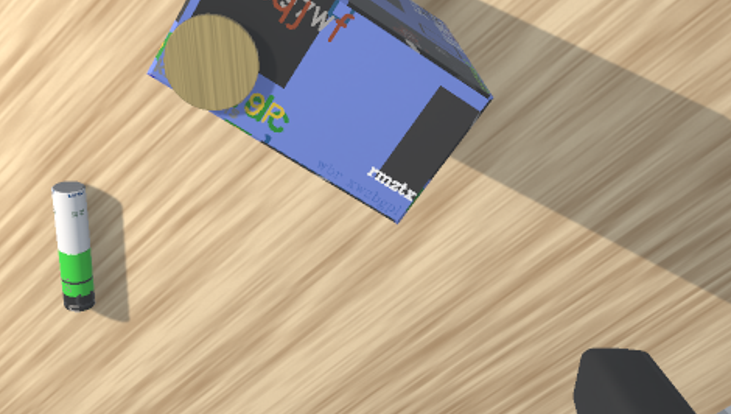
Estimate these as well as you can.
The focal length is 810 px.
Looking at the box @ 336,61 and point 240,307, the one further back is point 240,307.
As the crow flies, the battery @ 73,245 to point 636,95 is 18.2 centimetres.
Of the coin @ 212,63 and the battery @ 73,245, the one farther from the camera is the battery.
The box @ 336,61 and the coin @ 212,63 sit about 2.5 centimetres from each other.
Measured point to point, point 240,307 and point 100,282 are 4.9 centimetres apart.
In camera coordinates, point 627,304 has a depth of 28.5 centimetres.
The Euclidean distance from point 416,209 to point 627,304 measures 8.3 centimetres.
